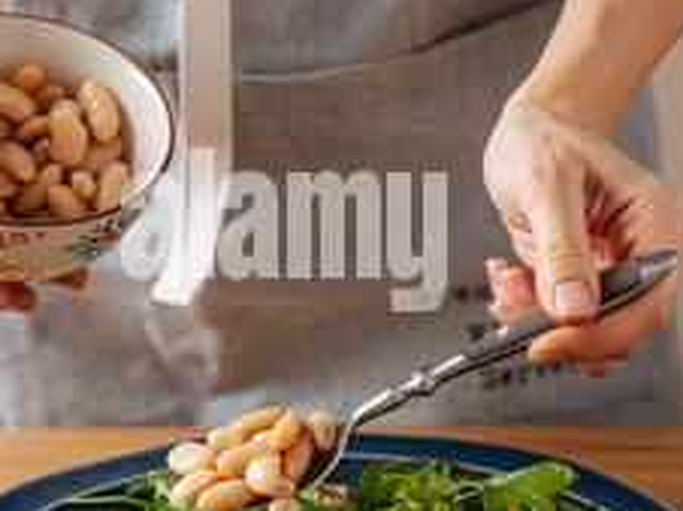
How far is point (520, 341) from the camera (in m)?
1.136
